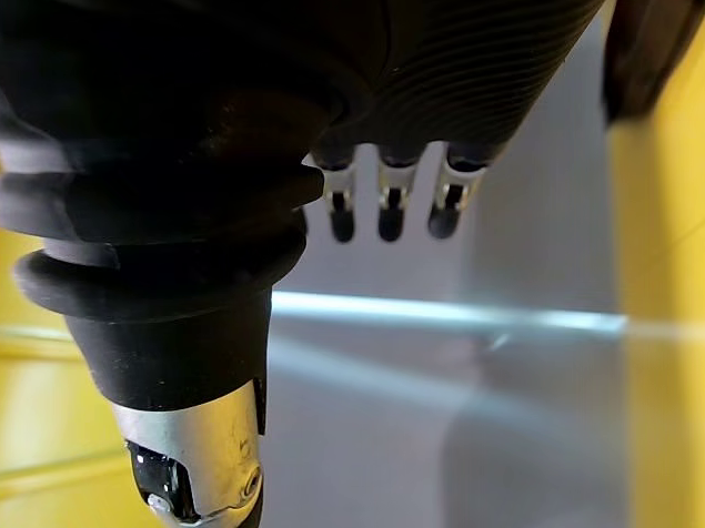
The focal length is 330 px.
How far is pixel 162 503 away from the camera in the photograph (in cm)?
8.2

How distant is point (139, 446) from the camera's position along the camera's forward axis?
81 millimetres

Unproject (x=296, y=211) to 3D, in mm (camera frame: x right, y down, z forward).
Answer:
(-13, -13, 81)

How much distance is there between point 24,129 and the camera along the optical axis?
0.04 metres

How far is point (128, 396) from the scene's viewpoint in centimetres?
7.5

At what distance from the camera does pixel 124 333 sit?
2.57 inches

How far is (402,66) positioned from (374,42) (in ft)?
0.05

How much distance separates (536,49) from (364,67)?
3.4 cm

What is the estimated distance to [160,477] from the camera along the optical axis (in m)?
0.08

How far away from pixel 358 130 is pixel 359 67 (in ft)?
0.10

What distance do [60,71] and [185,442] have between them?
0.08 meters

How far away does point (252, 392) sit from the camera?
0.293 feet

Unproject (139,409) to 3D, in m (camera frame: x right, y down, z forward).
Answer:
(-0.051, 0.035, 0.077)

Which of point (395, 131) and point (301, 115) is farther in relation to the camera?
point (395, 131)

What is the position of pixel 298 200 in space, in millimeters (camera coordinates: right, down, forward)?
(-11, -13, 68)

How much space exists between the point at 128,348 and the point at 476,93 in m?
0.09

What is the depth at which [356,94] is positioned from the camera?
0.07 meters

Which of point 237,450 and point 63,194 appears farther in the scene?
point 237,450

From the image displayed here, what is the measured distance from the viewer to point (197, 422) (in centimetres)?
8.0

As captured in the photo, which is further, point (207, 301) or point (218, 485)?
point (218, 485)

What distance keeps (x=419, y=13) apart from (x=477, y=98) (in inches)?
1.22
